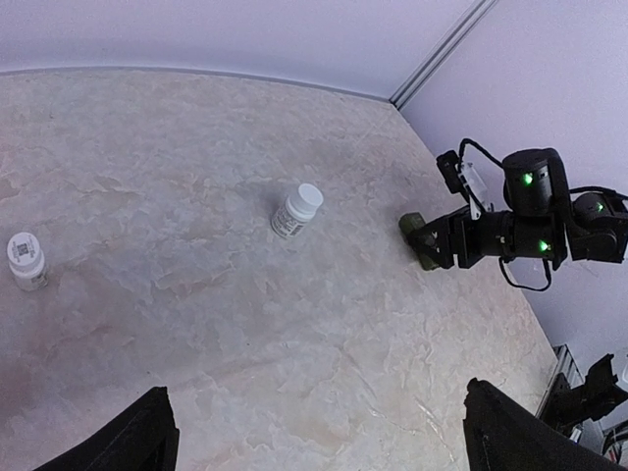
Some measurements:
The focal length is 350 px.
Prompt: If the lid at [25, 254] were pushed toward the right edge of the photo, would it get horizontally farther from the small white bottle at [301, 205]?
Response: no

Prompt: With +z pointing forward from the camera, does the lid have the lesser z coordinate compared with the small white bottle at [301, 205]?
Response: yes

Prompt: Imagine showing someone this image flipped left-to-right; which object would they see farther left, the small white bottle at [301, 205] or the lid?
Response: the small white bottle

Prompt: For a time-of-flight sensor at the lens, would the lid or the small white bottle at [301, 205] return its echo later? Answer the small white bottle at [301, 205] or the lid.
Response: the small white bottle

